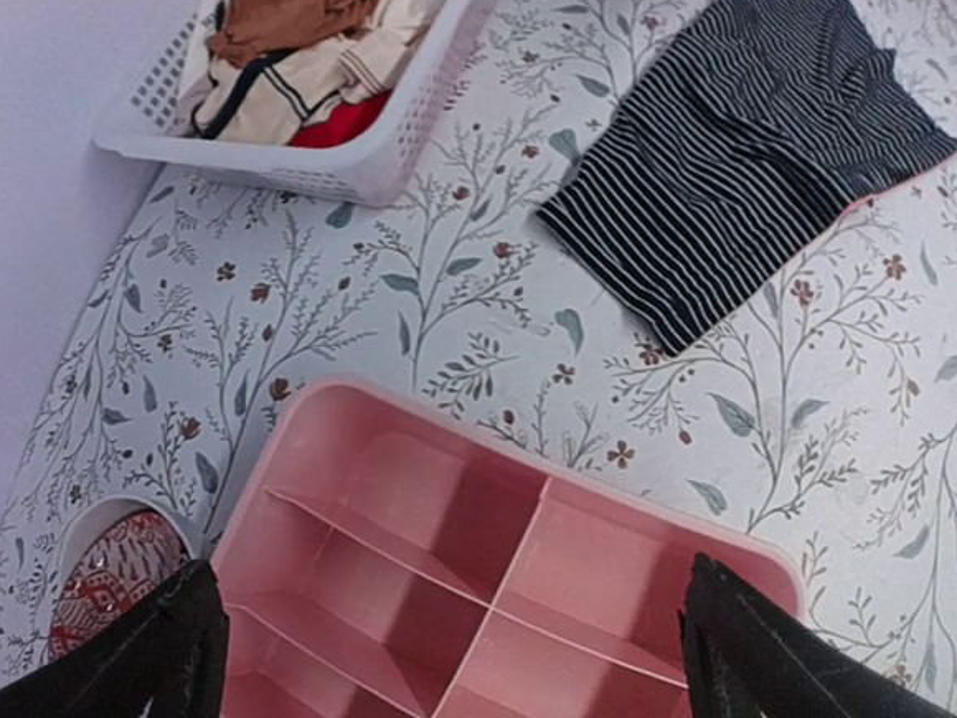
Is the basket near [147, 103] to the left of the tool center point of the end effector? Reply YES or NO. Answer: YES
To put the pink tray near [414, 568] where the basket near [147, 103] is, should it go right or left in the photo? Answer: Left
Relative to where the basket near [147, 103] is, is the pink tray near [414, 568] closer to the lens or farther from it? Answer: Closer
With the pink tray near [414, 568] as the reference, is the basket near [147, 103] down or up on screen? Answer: Up
